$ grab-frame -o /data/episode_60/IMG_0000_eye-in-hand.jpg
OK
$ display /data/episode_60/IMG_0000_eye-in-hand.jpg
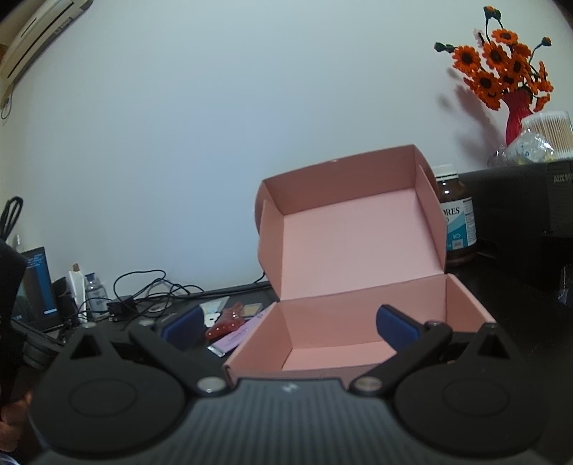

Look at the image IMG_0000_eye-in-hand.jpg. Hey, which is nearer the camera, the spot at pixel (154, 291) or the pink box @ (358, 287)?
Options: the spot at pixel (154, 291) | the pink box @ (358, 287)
the pink box @ (358, 287)
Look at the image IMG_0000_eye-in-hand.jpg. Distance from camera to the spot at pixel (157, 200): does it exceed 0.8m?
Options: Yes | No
No
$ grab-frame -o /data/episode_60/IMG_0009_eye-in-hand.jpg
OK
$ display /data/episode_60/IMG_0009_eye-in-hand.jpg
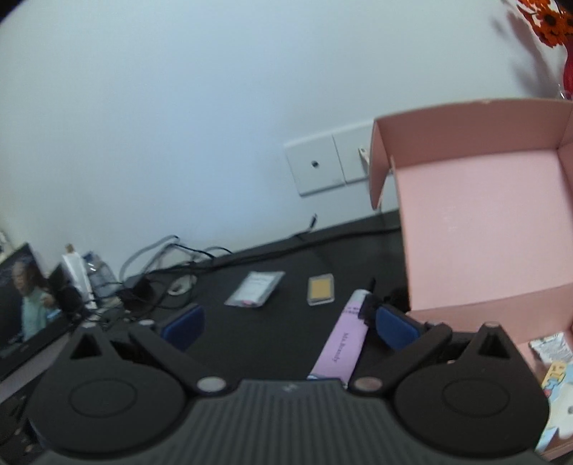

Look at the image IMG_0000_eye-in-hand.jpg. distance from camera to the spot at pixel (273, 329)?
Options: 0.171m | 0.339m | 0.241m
0.241m
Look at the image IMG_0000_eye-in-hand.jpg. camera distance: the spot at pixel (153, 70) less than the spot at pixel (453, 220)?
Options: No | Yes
No
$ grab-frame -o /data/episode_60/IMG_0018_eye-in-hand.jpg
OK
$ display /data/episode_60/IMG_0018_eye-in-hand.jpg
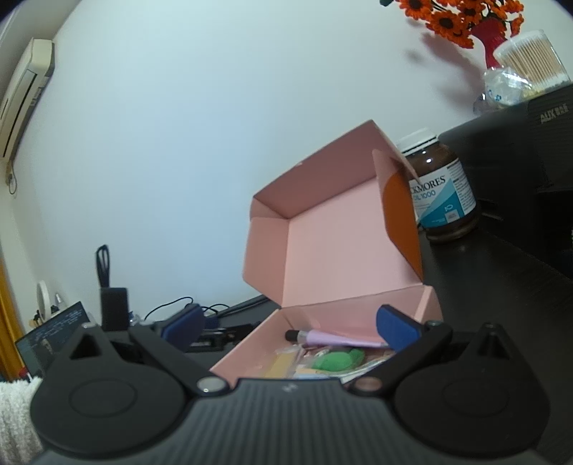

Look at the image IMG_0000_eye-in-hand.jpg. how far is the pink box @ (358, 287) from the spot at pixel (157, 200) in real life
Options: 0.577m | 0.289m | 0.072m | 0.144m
0.577m
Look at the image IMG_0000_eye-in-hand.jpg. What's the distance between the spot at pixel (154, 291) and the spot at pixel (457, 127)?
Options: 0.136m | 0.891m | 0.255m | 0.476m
0.891m
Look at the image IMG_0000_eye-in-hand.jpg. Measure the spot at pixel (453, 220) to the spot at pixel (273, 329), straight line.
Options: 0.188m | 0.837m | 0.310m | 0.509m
0.310m
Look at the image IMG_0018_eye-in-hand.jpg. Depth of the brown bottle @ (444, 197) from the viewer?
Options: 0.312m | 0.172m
0.312m
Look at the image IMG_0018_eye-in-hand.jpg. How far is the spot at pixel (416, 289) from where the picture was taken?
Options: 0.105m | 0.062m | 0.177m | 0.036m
0.177m
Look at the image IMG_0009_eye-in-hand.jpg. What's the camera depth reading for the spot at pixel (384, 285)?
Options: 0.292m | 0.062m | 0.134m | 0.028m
0.292m
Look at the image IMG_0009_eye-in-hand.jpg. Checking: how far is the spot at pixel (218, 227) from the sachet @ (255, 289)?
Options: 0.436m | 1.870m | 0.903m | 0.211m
0.211m
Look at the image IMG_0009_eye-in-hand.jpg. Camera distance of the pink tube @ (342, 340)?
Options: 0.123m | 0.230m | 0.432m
0.230m
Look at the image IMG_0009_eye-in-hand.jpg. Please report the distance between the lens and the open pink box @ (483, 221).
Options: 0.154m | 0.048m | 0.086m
0.154m
